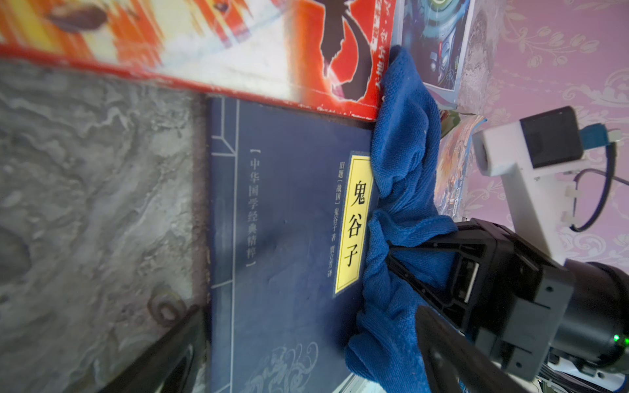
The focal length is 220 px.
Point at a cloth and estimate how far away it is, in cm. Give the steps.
Pixel: (383, 356)
Opposite edges: (372, 217), (456, 227)
Size in pixels = sqrt((456 - 372)^2 + (227 - 217)^2) = 85 px
True size ≈ 6.1 cm
Distance = focal length * true size / size in pixels = 220 * 6.1 / 85 = 15.8 cm
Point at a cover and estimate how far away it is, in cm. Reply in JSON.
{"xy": [293, 193], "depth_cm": 11.5}
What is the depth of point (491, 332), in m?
0.143
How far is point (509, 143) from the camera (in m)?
0.144
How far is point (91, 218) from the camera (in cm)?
6.6
